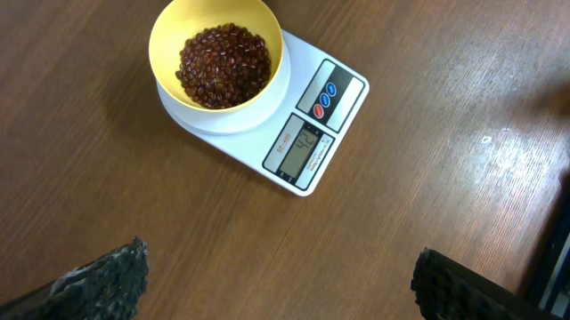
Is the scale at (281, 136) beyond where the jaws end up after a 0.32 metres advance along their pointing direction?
No.
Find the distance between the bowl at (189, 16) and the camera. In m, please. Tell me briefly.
The depth is 0.281 metres.
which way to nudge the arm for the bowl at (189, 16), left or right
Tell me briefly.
Left.
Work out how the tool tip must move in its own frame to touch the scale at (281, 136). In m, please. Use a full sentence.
The gripper should go 0.004 metres left, 0.041 metres down and 0.219 metres forward.
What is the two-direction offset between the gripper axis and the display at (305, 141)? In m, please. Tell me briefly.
The gripper should go 0.022 metres right and 0.048 metres down.
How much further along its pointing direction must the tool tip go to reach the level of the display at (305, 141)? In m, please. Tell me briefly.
About 0.220 metres along the axis.
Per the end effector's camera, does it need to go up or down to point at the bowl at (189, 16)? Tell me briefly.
Up.
